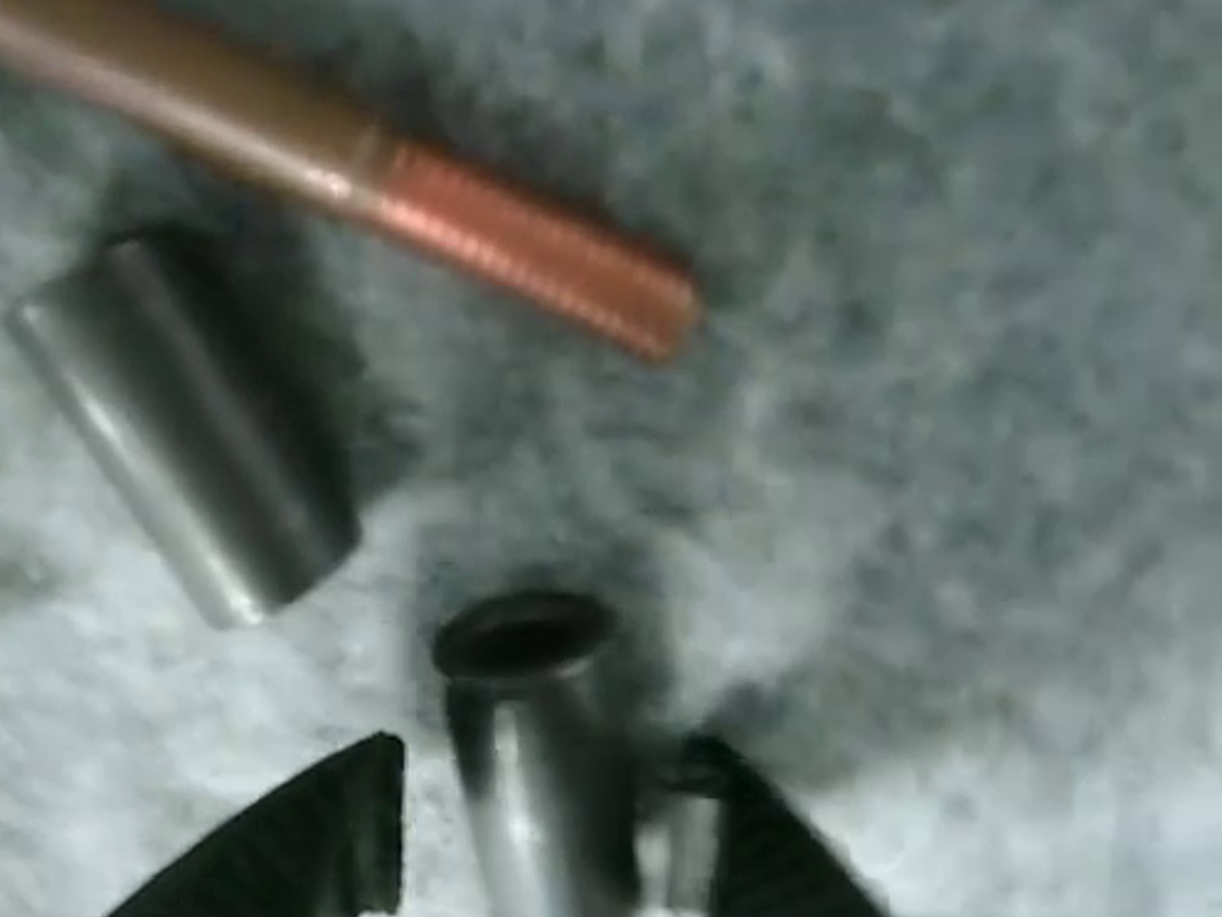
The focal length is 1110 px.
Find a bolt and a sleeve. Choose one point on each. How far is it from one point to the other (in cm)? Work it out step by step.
Bolt: pixel (259, 131), depth: about 7.6 cm
Sleeve: pixel (533, 721), depth: about 9.1 cm
Gap across the image: about 4.7 cm
Depth gap = 9.1 - 7.6 = 1.5 cm
Straight-line distance = sqrt(gap across the image^2 + depth gap^2) = sqrt(4.7^2 + 1.5^2) = 4.9 cm
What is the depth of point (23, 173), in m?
0.090
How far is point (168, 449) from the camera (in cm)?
8.3
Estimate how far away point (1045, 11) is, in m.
0.069
